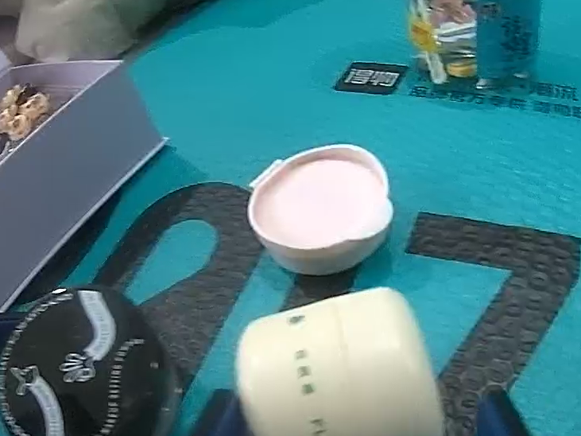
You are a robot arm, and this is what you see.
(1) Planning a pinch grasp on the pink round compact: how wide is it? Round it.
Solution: 5 cm
